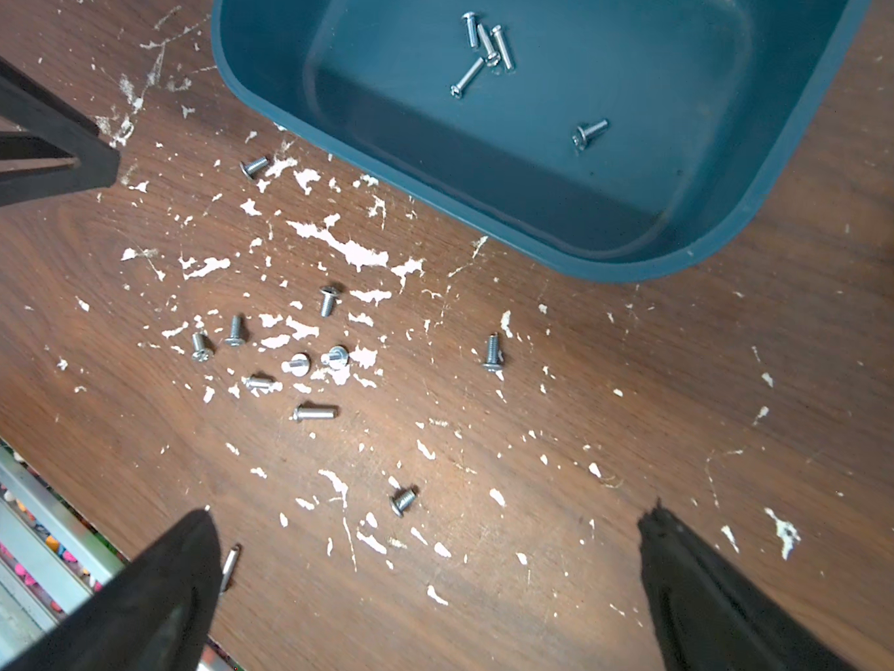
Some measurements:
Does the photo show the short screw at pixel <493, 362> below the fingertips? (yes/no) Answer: no
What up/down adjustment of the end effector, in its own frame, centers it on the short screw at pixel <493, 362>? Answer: 4.0 cm down
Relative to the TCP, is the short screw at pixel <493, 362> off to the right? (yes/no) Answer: yes
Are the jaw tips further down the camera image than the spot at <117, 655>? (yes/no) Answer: no
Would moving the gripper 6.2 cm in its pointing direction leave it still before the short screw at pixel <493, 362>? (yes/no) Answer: yes
